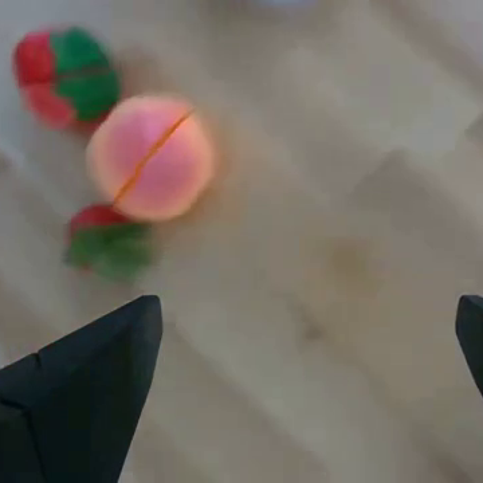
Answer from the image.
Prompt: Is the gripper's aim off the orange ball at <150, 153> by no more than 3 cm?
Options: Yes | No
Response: No

